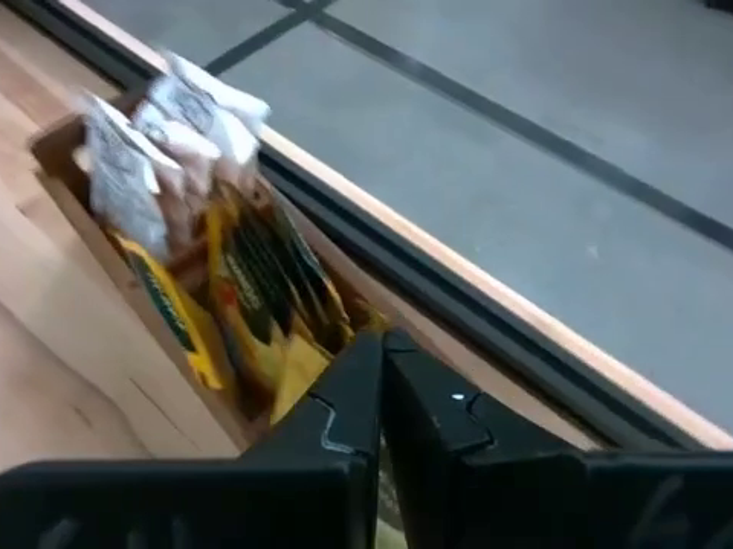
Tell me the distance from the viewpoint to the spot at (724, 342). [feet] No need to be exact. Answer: 4 ft
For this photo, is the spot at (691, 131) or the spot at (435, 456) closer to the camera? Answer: The spot at (435, 456)
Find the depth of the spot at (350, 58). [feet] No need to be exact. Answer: 5 ft
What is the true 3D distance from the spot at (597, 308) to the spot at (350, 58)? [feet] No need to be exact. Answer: 4 ft
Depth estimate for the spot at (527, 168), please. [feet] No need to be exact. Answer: 5 ft
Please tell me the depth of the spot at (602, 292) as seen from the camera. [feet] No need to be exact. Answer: 4 ft
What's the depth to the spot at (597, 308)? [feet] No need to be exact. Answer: 4 ft
